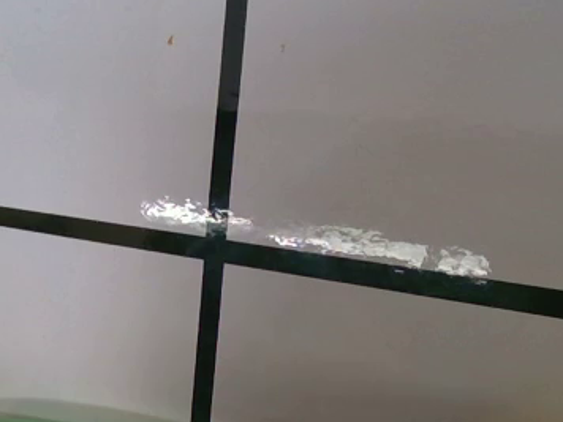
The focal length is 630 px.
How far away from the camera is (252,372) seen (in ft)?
0.342

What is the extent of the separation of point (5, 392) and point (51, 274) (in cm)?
2.8

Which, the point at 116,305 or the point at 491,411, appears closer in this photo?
the point at 491,411

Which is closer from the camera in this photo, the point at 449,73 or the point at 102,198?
the point at 449,73

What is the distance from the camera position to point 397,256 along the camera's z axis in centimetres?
9.4

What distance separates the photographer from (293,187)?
0.331 ft

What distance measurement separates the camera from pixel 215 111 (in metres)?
0.106

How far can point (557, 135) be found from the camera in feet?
0.281

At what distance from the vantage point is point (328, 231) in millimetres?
99

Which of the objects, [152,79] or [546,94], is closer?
[546,94]

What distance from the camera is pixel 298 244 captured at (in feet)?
0.330

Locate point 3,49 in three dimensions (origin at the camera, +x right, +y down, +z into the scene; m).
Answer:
(-0.054, -0.031, 0.125)

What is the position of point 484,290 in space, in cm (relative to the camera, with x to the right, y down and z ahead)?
(2.9, 1.1, 8.9)

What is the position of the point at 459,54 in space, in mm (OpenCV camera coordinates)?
(25, -22, 91)

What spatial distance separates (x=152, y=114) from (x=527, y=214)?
0.211 feet

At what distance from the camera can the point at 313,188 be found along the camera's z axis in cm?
10.0

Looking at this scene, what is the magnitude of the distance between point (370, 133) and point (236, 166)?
0.076 feet

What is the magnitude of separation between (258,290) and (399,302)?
24 millimetres

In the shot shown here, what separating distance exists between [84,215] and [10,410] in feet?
0.148

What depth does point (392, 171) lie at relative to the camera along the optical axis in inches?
3.72

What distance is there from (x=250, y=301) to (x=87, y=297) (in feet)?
0.112
